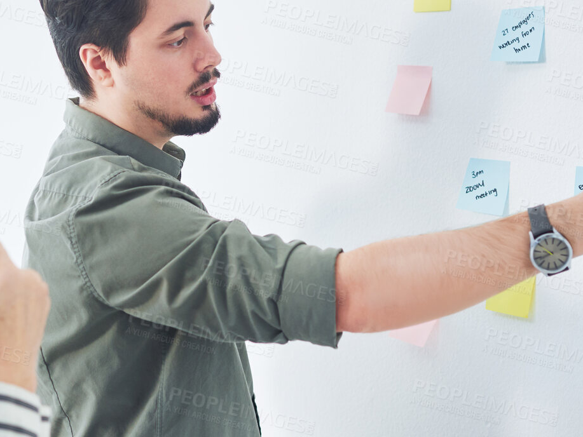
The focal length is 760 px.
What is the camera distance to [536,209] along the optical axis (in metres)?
0.82

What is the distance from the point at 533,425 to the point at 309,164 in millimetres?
556

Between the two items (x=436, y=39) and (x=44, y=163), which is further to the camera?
(x=44, y=163)

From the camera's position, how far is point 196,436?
3.32 ft

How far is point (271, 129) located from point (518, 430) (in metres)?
0.66

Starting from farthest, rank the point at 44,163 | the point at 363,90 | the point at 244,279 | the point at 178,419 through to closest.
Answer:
the point at 44,163 > the point at 363,90 > the point at 178,419 > the point at 244,279

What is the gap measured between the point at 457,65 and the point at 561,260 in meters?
0.42

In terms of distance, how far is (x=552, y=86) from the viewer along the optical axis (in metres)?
1.06

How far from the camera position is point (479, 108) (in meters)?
1.13

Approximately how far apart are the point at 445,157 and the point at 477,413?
390mm

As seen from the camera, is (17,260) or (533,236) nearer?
(533,236)

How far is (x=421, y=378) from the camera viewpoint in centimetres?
122

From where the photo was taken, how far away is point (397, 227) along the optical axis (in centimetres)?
123

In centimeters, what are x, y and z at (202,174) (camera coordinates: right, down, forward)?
(-18, -9, 154)

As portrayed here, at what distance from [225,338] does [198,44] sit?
47 cm

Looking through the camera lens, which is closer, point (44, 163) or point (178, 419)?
point (178, 419)

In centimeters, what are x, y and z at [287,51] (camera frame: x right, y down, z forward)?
(-1, -30, 136)

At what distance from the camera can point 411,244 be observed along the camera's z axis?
2.71ft

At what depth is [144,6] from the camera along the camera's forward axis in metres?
1.07

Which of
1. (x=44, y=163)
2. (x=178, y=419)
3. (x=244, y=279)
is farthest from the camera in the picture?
(x=44, y=163)

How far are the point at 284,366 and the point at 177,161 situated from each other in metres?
0.50

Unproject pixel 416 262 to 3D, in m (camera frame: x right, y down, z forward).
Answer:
(0.13, 0.05, 0.82)

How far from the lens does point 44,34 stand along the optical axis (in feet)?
5.85
